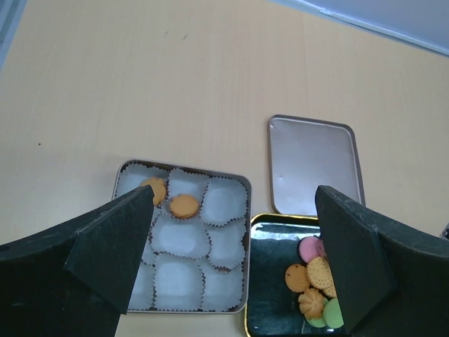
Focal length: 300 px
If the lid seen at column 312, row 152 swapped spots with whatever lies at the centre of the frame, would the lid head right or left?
left
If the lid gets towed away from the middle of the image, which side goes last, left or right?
left
